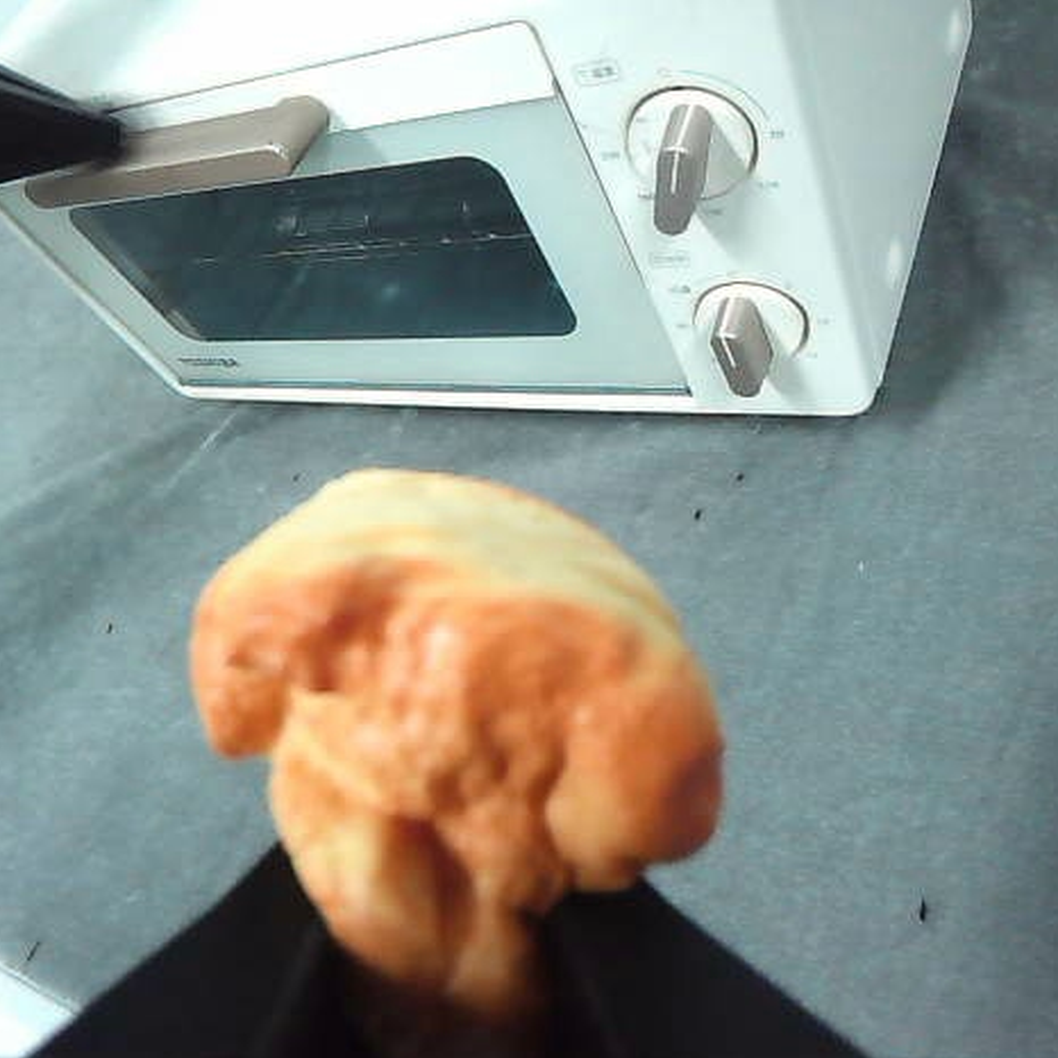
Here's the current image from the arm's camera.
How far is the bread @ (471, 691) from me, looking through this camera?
7.8 centimeters
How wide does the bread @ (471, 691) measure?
4.2 centimeters
